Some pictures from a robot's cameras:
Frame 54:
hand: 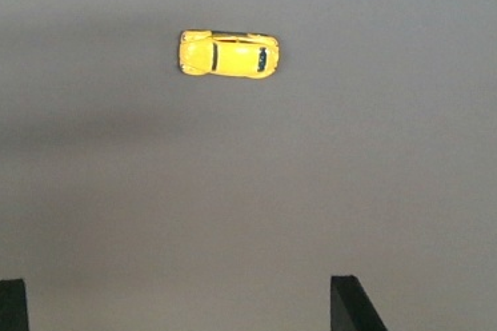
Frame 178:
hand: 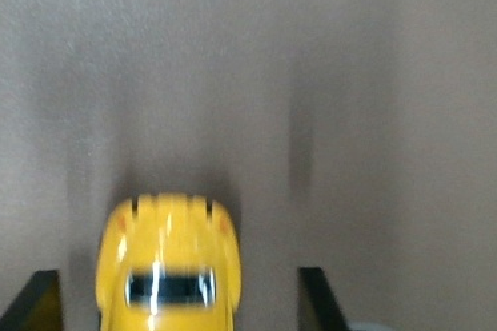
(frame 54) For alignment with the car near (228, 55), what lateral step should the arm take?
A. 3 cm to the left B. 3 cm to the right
B. 3 cm to the right

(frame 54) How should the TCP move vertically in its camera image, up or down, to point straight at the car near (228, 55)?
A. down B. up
B. up

